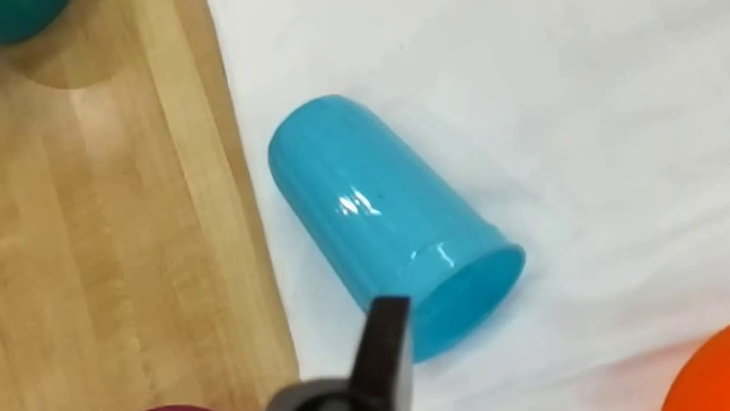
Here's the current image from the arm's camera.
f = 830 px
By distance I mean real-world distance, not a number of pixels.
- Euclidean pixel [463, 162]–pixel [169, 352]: 194 mm
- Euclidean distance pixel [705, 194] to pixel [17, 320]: 396 mm
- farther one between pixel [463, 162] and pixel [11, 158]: pixel [11, 158]
